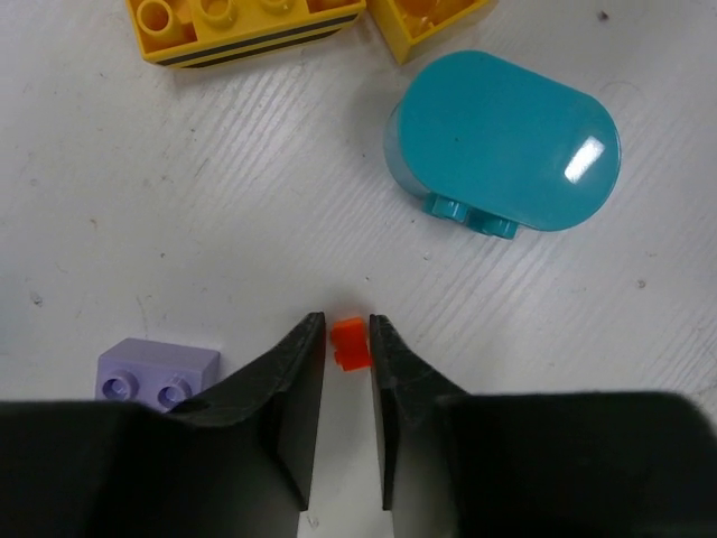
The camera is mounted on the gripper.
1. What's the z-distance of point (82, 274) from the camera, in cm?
~14.3 cm
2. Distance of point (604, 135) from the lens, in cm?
~11.6 cm
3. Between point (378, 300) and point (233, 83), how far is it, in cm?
~8.4 cm
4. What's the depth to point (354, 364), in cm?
~14.5 cm
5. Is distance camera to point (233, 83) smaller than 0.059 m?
No
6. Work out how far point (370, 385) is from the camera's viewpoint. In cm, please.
~15.5 cm
